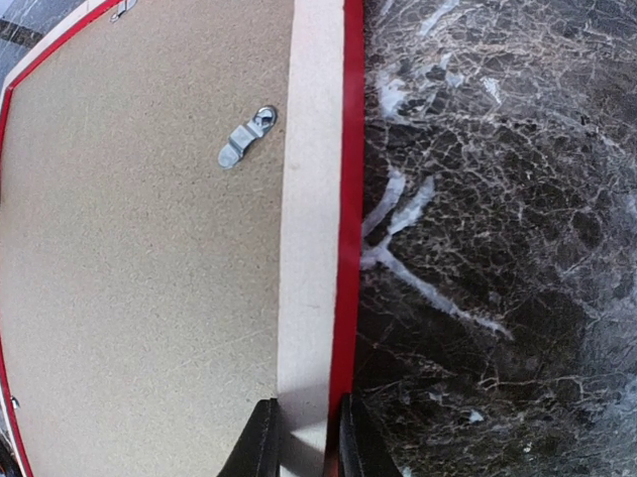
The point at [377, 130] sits 10 cm from the camera.
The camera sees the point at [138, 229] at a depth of 13 cm.
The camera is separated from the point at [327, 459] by 8 cm.
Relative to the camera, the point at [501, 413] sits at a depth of 8 cm.
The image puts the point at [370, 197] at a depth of 10 cm.
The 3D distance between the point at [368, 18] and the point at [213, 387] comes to 14 cm.
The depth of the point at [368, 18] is 10 cm.
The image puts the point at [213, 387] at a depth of 12 cm.
